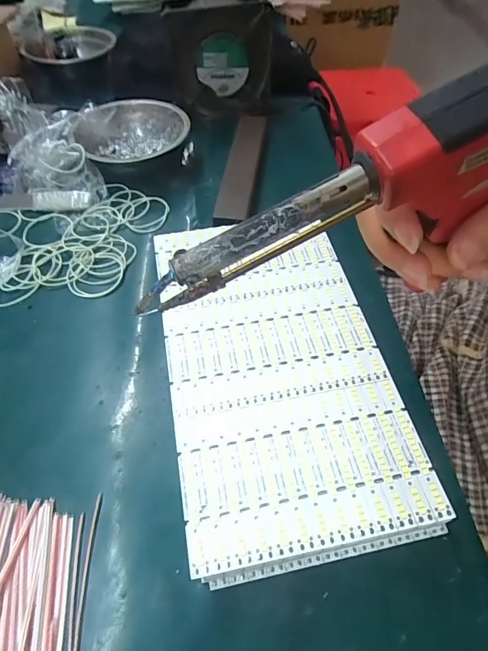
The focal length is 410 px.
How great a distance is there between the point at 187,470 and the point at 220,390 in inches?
2.11

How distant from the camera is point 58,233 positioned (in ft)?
1.32

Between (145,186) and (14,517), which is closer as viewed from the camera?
(14,517)

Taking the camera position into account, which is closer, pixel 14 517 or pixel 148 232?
pixel 14 517

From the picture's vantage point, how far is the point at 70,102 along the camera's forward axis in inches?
22.26

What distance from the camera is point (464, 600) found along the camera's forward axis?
22.8cm

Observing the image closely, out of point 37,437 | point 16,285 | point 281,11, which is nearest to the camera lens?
point 37,437

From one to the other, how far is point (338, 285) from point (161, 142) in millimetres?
290

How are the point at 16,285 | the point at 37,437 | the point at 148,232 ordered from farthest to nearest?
the point at 148,232, the point at 16,285, the point at 37,437

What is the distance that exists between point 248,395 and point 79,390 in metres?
0.13

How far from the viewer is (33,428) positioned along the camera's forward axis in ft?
0.94

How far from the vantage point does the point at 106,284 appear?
0.37 meters

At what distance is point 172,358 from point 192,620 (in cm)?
14.9

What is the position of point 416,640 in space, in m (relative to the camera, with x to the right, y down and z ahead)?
(0.091, 0.166, 0.218)

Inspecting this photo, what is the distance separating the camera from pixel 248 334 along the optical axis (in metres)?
0.29

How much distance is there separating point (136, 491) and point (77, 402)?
0.08 metres

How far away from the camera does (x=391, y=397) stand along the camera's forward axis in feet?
0.87

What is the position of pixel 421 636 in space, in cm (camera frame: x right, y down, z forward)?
(9.4, 16.5, 21.9)

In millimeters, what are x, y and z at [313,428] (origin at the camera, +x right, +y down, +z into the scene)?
(42, 63, 253)

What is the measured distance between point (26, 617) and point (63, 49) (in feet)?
2.15

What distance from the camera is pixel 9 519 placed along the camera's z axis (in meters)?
0.24

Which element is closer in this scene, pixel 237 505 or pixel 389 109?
pixel 237 505

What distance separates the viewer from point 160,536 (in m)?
0.25
